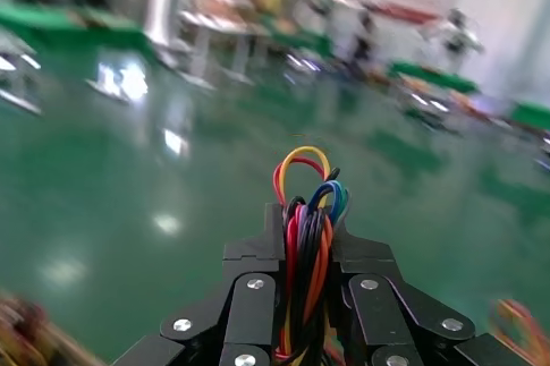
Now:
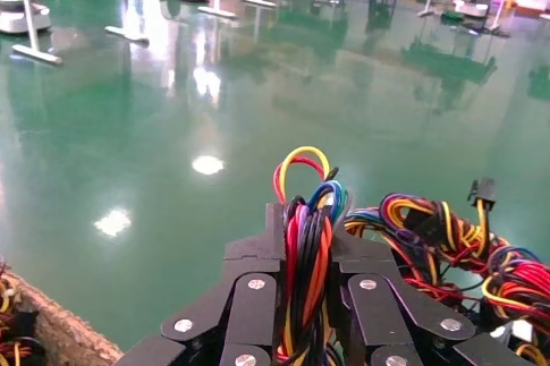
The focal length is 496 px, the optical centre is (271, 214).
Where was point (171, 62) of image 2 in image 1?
[147, 123]
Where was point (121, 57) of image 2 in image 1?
[100, 113]
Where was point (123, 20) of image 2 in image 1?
[106, 80]
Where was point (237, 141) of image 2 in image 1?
[201, 201]
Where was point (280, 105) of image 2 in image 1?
[250, 177]
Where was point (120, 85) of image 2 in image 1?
[95, 139]
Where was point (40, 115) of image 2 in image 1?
[15, 160]
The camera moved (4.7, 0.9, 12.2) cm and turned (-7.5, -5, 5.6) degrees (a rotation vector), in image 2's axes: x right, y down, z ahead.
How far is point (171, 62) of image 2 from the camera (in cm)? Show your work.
Match in image 1: (147, 123)
Lens distortion: small
Without the rotation = (147, 123) rotated by (7.5, 5, -5.6) degrees = (177, 67)
Parallax in x = 177 - 171 = 6 px, too small to triangulate
Depth: about 384.9 cm
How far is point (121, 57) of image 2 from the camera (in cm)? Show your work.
Match in image 1: (100, 113)
Lens distortion: small
Without the rotation = (100, 113) rotated by (7.5, 5, -5.6) degrees = (130, 62)
Parallax in x = 130 - 121 = 9 px, too small to triangulate
Depth: about 388.3 cm
